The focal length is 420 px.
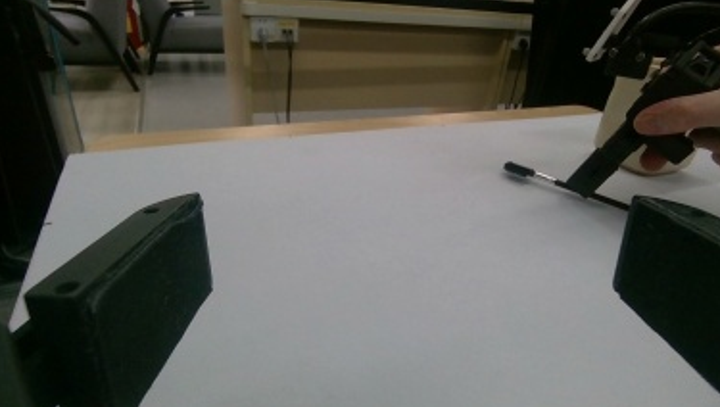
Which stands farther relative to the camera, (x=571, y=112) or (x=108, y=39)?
(x=108, y=39)

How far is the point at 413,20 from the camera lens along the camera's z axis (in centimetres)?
160.3

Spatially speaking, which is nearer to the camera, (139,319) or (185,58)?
(139,319)

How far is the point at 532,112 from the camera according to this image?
0.684 metres

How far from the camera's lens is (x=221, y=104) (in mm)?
2802

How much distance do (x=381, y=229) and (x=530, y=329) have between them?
0.122 metres

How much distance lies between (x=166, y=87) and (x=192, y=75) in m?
0.394

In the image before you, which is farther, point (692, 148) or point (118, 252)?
point (692, 148)

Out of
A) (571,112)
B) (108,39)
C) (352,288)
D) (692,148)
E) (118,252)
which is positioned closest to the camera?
(118,252)

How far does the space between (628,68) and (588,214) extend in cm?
12.5

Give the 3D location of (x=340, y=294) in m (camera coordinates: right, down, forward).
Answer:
(-0.011, 0.053, 0.241)

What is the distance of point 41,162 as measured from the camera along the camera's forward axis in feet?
3.987

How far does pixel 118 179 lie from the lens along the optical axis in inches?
13.37

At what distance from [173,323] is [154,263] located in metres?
0.014

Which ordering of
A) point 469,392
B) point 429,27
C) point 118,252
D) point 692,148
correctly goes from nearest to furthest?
point 118,252 → point 469,392 → point 692,148 → point 429,27

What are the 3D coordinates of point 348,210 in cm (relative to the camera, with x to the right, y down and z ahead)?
(-0.9, 0.5, 32.6)

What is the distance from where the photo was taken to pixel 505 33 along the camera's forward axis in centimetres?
173.1

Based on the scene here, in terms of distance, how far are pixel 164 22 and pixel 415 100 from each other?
2.390m

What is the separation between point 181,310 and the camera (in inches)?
3.23

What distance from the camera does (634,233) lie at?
0.297 ft

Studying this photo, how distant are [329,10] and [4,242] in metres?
1.259

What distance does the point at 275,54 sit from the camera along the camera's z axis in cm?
155.0

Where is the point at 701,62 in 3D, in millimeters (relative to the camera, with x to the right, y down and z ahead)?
(241, -100, 287)
